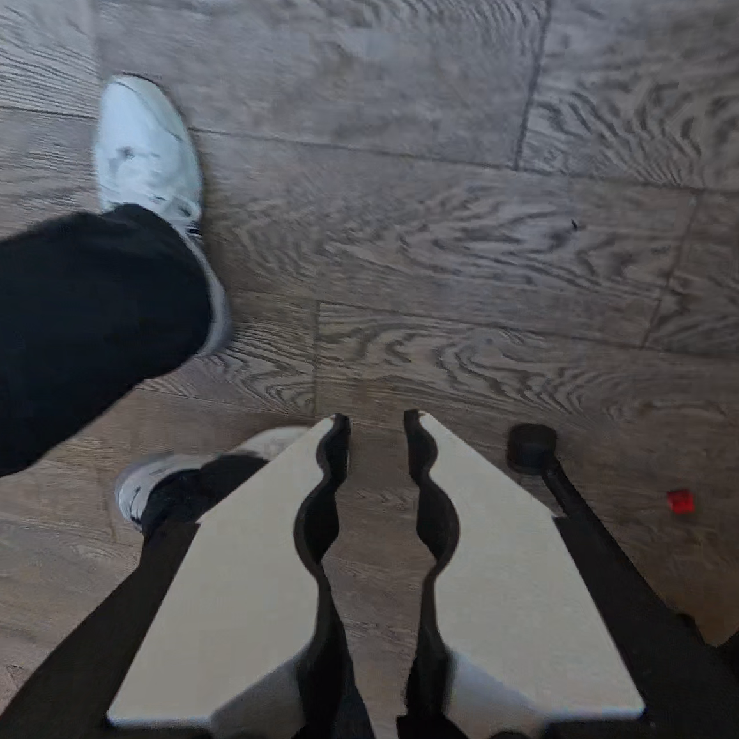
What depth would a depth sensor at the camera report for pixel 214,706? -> approximately 6 cm
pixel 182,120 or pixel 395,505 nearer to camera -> pixel 182,120
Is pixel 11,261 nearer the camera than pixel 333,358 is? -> yep
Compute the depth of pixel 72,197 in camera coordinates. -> approximately 69 cm
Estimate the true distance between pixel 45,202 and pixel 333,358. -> approximately 40 cm
